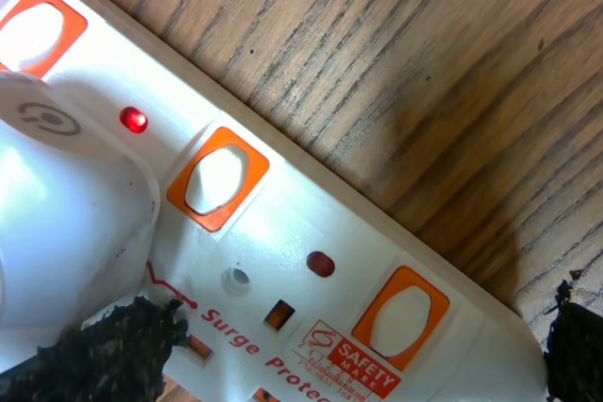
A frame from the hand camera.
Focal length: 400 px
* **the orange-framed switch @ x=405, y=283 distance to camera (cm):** 10
